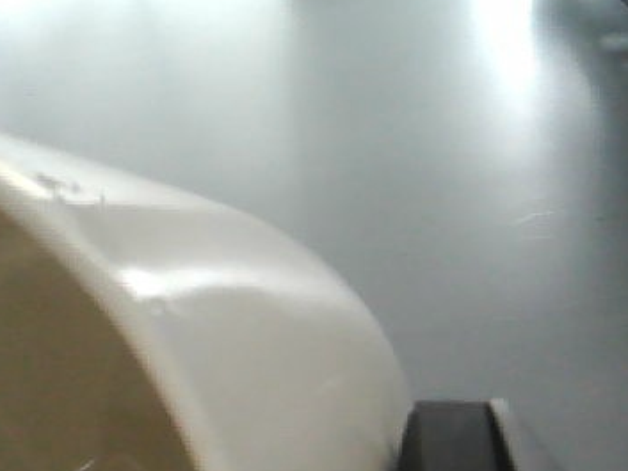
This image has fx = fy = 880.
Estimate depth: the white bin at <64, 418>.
Roughly 18.5 cm.
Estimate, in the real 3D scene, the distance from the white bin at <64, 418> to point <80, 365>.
Roughly 1.8 cm.
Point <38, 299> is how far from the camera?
Roughly 16.6 cm.
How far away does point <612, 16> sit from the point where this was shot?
Roughly 261.6 cm.
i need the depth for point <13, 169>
Roughly 8.4 cm.
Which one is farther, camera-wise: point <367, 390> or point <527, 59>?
Point <527, 59>.
